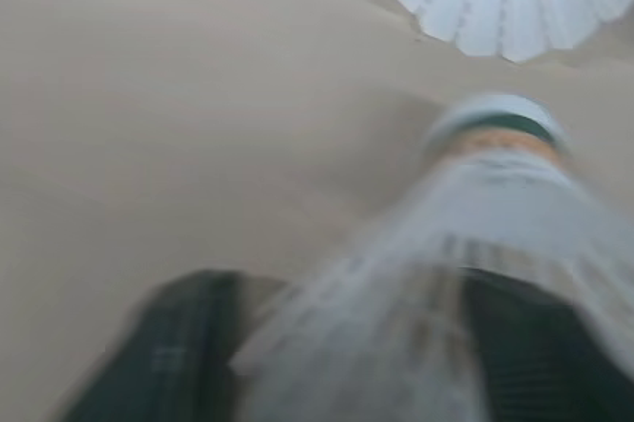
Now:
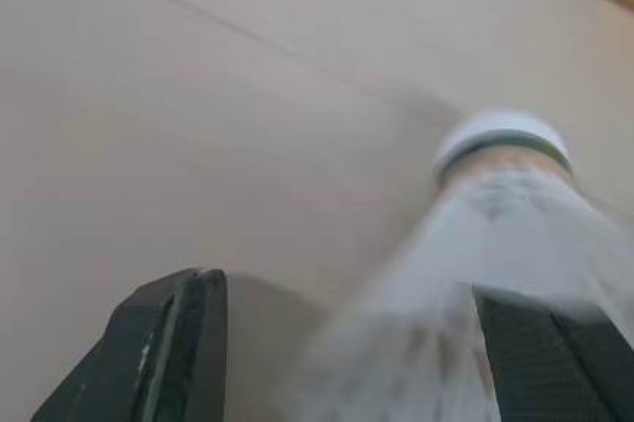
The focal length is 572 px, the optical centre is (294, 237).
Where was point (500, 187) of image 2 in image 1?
moved
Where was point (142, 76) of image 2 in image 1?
out of view
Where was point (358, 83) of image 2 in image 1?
out of view
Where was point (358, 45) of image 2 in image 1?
out of view
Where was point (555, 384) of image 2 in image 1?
on the gripper
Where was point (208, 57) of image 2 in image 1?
out of view
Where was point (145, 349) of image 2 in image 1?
on the gripper
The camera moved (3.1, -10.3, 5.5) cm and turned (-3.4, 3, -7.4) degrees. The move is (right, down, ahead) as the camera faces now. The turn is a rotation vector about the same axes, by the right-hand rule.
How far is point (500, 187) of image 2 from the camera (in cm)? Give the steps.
In image 1: it moved, so can't triangulate
Depth by eye ≈ 10.9 cm
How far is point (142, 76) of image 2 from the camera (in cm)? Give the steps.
In image 1: out of view, so can't triangulate
Depth by eye ≈ 11.7 cm
